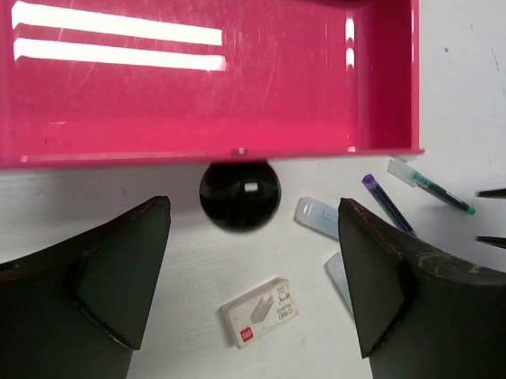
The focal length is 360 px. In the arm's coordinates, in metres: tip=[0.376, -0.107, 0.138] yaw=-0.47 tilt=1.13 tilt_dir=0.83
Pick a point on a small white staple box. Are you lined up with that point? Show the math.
Small white staple box: pixel (263, 309)
Going straight down, the gripper lands at: (252, 205)
Error right in the image: about 0.067 m
Error up in the image: about -0.070 m
Image right, in the arm's axes = (cos(yaw), sin(yaw)) = (cos(-0.47), sin(-0.47)) = (0.892, -0.453)
Image up, in the arm's axes = (-sin(yaw), cos(yaw)) = (0.453, 0.892)
Move = error right * image right + error up * image up = 0.067 * (0.892, -0.453) + (-0.070) * (0.453, 0.892) = (0.028, -0.093) m
New position = tip + move = (0.376, -0.107) + (0.028, -0.093) = (0.404, -0.200) m
Distance to move = sqrt(0.028^2 + (-0.093)^2) = 0.097 m
Lined up (within 0.02 m)? 0.097 >= 0.02, so no
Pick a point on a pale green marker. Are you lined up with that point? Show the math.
Pale green marker: pixel (399, 169)
Going straight down, the gripper lands at: (252, 205)
Error right in the image: about 0.232 m
Error up in the image: about 0.051 m
Image right, in the arm's axes = (cos(yaw), sin(yaw)) = (cos(-0.47), sin(-0.47)) = (0.892, -0.453)
Image up, in the arm's axes = (-sin(yaw), cos(yaw)) = (0.453, 0.892)
Move = error right * image right + error up * image up = 0.232 * (0.892, -0.453) + 0.051 * (0.453, 0.892) = (0.230, -0.060) m
New position = tip + move = (0.376, -0.107) + (0.230, -0.060) = (0.606, -0.167) m
Distance to move = sqrt(0.230^2 + (-0.060)^2) = 0.238 m
Lined up (within 0.02 m)? 0.238 >= 0.02, so no
